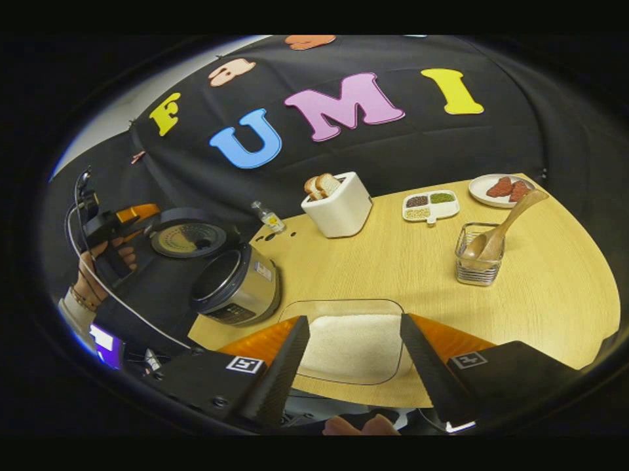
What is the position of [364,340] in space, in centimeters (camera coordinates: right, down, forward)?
(7.7, 19.8, 27.8)

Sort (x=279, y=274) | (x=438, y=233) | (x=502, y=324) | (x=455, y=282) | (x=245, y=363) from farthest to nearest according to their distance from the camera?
(x=279, y=274) > (x=438, y=233) > (x=455, y=282) > (x=502, y=324) > (x=245, y=363)

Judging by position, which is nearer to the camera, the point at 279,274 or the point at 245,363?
the point at 245,363

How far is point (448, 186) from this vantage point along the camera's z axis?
52.1 cm

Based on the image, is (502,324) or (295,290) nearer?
(502,324)

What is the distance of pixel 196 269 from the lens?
1.164 m

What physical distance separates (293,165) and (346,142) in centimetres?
25.3

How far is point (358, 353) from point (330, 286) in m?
0.213

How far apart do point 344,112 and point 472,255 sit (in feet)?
2.131

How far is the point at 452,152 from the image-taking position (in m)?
0.534

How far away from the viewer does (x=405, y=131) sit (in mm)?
549

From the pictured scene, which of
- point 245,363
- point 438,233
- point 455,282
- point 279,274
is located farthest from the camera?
point 279,274

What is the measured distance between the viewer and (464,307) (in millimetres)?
235

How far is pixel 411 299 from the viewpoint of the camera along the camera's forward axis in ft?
1.027

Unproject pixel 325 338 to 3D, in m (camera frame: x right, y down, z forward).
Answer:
(0.012, 0.211, 0.316)

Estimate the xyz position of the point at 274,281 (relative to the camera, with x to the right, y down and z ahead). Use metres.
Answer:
(-0.106, 0.130, 0.488)

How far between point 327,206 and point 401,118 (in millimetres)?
462

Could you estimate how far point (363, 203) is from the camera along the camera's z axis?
597 mm

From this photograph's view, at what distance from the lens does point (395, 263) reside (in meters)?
0.409

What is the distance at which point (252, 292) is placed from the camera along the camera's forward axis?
41.2 cm

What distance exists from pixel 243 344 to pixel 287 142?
0.812 meters

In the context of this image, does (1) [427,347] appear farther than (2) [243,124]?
No

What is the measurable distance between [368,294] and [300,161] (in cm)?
65.7
